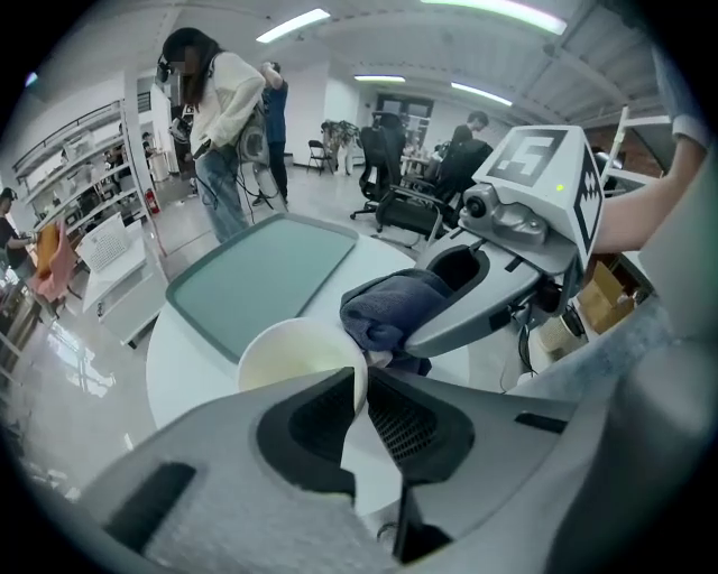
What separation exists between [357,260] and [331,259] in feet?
0.16

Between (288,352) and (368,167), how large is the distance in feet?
5.93

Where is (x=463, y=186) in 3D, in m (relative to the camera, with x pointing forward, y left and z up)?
(1.186, -0.889, 0.836)

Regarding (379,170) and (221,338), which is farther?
(379,170)

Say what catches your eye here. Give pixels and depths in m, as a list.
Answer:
- mug (295, 357): 0.123 m

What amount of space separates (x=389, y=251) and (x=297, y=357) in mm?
299

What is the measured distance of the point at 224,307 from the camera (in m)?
0.21

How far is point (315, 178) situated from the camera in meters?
2.89

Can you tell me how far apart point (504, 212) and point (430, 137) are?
4.59 metres

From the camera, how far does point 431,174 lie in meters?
2.15

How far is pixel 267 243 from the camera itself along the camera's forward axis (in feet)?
1.08

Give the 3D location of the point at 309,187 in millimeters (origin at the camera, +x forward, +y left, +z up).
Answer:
(2504, 814, 1598)

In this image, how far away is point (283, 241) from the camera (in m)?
0.34

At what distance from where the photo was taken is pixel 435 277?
131mm

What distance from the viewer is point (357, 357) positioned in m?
0.11

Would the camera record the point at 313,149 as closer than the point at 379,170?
No

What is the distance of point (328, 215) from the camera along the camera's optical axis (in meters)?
1.89
